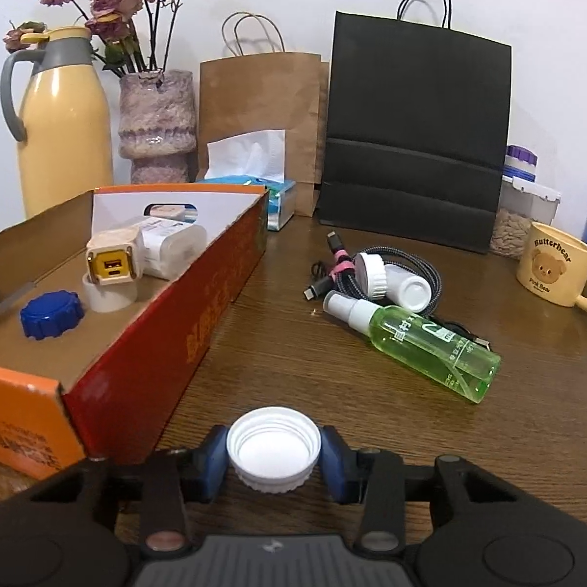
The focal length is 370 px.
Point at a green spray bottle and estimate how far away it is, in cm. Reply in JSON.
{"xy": [421, 345], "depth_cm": 20.6}
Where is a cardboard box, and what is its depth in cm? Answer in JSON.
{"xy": [156, 338], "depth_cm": 15.1}
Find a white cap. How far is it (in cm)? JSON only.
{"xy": [273, 448], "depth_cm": 12.0}
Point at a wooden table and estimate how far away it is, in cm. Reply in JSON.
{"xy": [371, 411], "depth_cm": 19.8}
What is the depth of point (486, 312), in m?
0.309
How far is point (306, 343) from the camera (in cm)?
25.1
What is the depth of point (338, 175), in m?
0.461
